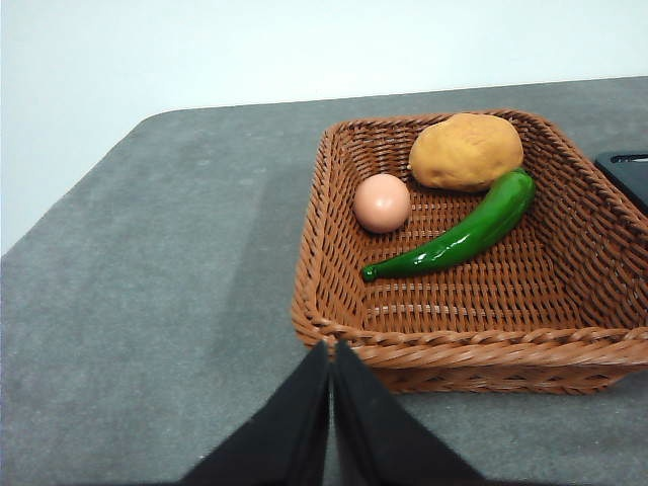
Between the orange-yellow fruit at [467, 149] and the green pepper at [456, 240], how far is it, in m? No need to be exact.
Around 0.09 metres
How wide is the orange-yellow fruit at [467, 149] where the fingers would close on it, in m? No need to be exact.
Around 0.06 metres
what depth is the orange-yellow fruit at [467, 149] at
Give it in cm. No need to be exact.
Around 36 centimetres
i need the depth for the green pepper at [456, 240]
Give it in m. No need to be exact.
Around 0.31 metres
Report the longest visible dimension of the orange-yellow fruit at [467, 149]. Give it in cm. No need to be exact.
Around 9 centimetres
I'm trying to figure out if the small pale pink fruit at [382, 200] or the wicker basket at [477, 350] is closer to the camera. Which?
The wicker basket
